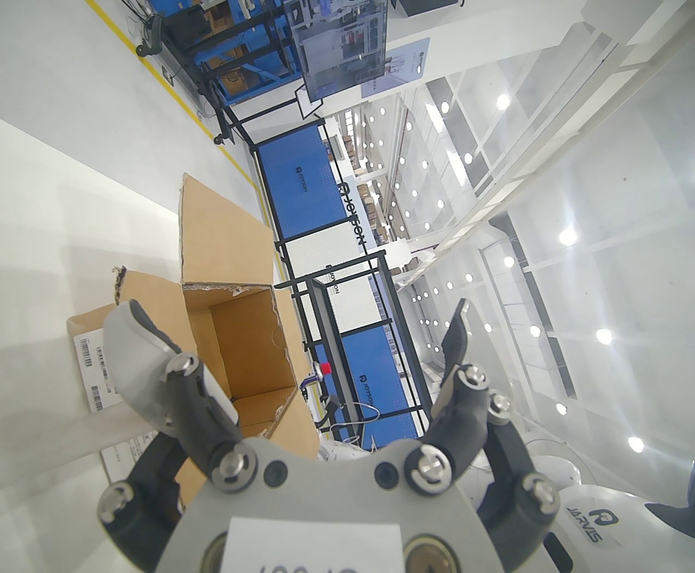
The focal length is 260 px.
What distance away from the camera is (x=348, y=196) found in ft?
11.452

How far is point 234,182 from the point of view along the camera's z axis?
2756 mm

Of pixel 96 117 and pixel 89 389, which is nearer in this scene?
pixel 89 389

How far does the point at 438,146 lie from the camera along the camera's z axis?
482.2 centimetres

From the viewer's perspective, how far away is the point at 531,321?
15.081 ft

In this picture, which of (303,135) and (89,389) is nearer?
(89,389)

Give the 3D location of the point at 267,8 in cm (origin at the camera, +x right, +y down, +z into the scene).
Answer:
(-50.8, -222.9, 189.1)

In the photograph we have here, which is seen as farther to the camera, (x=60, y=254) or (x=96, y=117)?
(x=96, y=117)

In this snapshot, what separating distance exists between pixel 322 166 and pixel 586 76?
3619 mm

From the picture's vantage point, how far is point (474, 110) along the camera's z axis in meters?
4.253

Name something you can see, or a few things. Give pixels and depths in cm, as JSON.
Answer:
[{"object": "box", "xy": [239, 336], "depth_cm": 57.1}]

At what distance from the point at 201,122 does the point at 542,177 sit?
488.7 cm

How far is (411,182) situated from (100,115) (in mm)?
5623

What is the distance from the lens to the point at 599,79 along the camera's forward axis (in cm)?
275.8

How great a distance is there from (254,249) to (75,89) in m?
1.497

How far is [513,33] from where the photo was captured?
9.350 ft

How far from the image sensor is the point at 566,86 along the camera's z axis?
317.4 cm

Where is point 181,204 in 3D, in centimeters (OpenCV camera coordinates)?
(-16.6, -9.5, 28.0)
